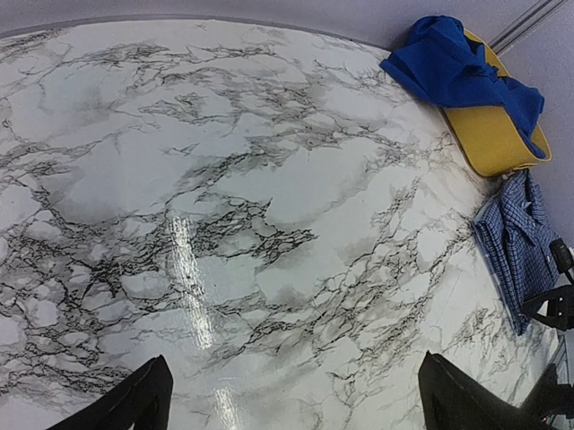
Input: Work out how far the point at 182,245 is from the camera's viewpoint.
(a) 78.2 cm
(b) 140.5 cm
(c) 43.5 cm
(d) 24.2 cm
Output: d
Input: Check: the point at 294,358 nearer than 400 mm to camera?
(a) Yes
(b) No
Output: a
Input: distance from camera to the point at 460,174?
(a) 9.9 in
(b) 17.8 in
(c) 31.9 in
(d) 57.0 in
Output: b
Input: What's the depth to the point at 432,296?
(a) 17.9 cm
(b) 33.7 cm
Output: b
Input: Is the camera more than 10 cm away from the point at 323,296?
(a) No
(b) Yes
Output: b
